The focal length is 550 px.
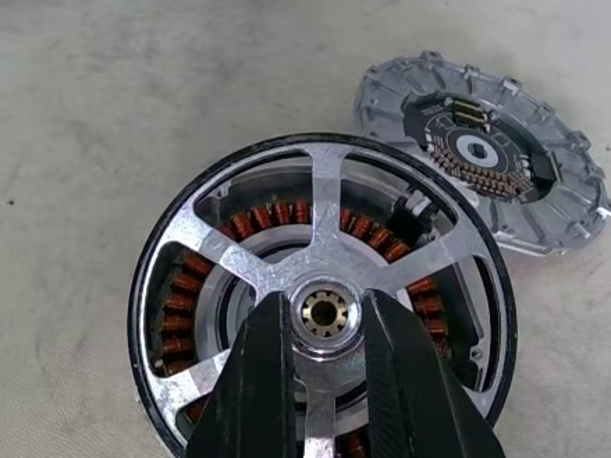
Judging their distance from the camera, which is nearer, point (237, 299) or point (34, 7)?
point (237, 299)

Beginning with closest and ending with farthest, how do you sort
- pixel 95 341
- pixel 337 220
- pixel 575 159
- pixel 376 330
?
pixel 376 330 → pixel 337 220 → pixel 95 341 → pixel 575 159

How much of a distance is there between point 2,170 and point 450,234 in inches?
5.84

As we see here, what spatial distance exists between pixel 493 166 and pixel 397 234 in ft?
0.233

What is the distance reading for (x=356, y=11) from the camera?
23.9 centimetres

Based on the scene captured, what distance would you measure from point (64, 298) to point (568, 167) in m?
0.171

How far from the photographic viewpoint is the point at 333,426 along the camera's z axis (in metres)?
0.102

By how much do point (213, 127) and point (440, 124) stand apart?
0.080m

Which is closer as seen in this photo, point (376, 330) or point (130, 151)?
point (376, 330)

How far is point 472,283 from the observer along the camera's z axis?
119mm

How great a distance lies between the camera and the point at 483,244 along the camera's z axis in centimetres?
11.9

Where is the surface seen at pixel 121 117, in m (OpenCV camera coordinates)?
(-0.067, -0.041, 0.196)

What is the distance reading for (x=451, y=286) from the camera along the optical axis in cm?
12.1

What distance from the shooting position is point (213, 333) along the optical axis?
0.393ft

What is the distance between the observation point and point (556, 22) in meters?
0.250

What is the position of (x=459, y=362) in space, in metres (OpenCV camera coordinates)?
(0.032, 0.028, 0.117)

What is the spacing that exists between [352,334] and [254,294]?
0.025m

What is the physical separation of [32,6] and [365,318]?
0.673 feet

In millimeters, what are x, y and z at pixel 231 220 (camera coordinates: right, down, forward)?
(-17, -2, 125)

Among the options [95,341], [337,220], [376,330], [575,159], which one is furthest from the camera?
[575,159]

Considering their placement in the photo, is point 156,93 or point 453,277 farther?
point 156,93

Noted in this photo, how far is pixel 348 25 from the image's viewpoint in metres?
0.234

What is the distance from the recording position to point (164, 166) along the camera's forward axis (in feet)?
0.614
